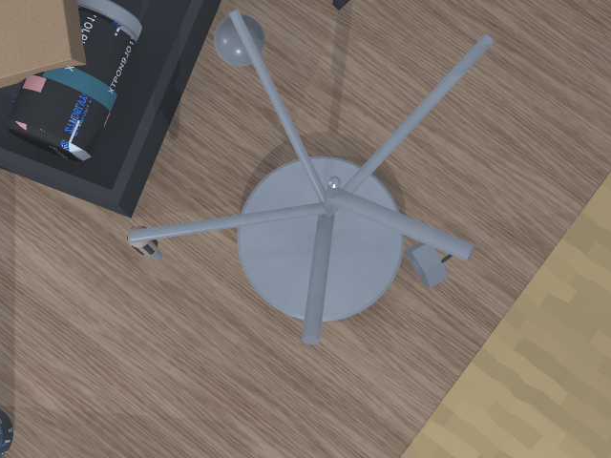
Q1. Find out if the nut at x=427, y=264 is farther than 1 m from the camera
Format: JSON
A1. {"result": false}

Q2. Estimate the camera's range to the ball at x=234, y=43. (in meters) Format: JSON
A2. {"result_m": 0.745}

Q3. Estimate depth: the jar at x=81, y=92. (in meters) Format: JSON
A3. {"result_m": 0.881}

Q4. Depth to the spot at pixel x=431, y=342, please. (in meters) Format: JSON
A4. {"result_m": 0.935}

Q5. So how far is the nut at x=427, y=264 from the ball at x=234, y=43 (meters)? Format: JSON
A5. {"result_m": 0.222}

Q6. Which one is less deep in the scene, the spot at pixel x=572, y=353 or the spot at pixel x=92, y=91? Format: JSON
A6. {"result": "spot at pixel x=92, y=91"}

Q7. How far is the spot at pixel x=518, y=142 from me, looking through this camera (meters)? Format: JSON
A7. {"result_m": 0.965}

